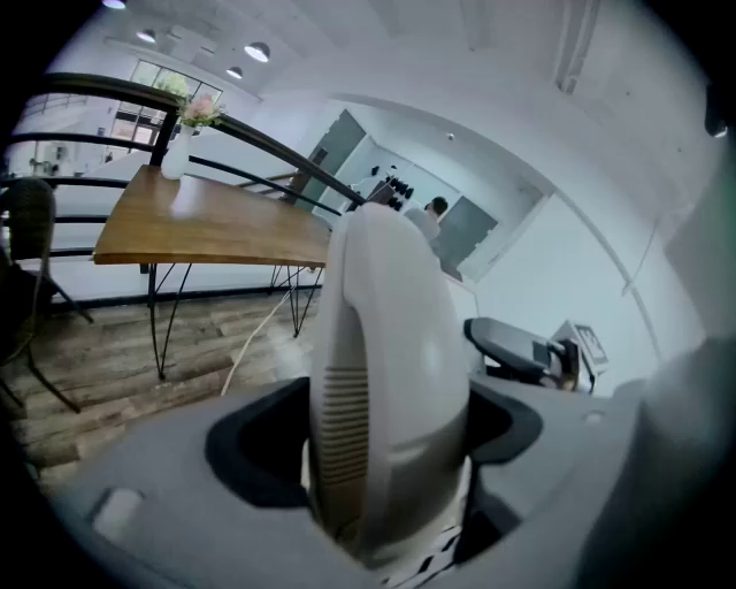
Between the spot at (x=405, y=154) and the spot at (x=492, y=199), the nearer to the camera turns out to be the spot at (x=492, y=199).
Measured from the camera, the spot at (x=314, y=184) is 4.18 m away.
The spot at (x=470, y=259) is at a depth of 3.84 m.
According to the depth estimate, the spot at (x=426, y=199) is 4.05 m from the camera.
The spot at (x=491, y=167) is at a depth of 3.18 m.
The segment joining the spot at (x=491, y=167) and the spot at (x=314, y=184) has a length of 4.60 m.
